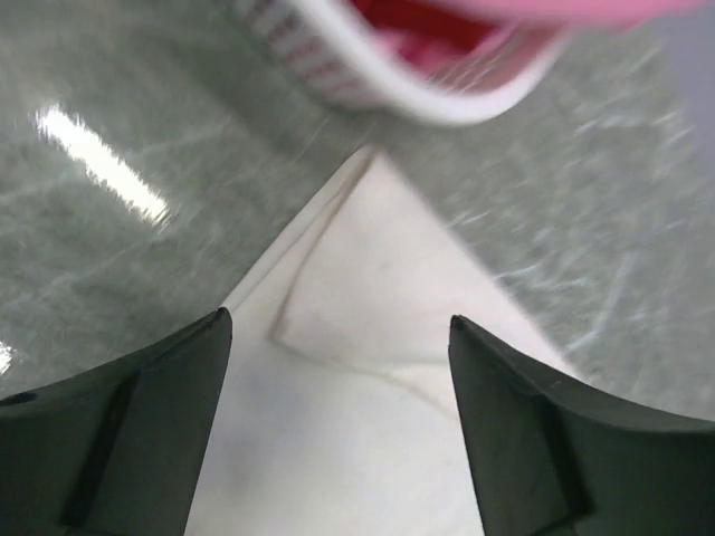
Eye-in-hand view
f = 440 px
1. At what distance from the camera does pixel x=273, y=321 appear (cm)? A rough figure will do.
23 cm
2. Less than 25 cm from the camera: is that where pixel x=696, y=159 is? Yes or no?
no
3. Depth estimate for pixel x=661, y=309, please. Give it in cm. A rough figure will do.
46 cm
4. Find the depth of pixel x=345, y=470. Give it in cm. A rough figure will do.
26 cm
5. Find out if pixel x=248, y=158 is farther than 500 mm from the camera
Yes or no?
no
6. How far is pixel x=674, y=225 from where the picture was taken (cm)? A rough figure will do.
46 cm
